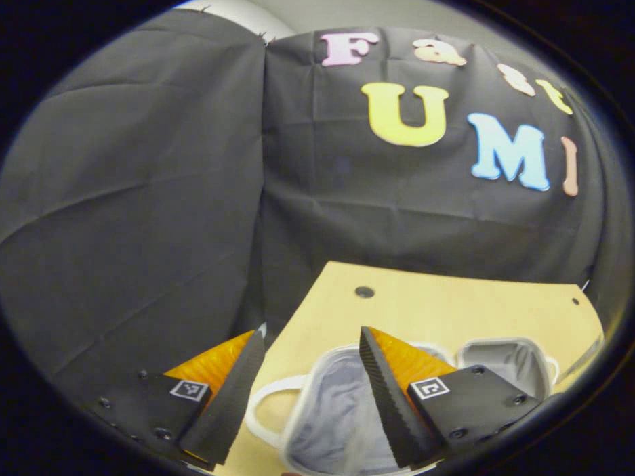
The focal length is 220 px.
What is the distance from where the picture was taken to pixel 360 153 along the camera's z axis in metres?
0.88

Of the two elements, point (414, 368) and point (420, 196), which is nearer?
point (414, 368)

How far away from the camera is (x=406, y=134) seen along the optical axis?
0.78 meters

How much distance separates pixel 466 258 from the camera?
797mm

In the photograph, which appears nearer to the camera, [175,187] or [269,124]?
[175,187]

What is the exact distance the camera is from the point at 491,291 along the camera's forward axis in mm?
587

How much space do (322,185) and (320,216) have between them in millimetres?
167

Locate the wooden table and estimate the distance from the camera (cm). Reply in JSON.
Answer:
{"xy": [454, 312], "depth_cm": 51.1}

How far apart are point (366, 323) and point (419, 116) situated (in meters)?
0.93

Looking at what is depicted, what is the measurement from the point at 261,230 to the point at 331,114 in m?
0.80

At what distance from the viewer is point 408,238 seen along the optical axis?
890mm

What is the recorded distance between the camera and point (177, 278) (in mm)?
691

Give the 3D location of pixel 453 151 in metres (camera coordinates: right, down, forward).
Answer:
(0.582, -0.424, 0.727)

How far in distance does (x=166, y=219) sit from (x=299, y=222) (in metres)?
0.64

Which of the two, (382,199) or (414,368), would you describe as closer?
(414,368)

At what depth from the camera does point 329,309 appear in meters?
0.55

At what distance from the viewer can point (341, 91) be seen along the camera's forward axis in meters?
0.81

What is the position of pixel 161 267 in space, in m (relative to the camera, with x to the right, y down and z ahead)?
(-0.553, 0.117, 0.620)
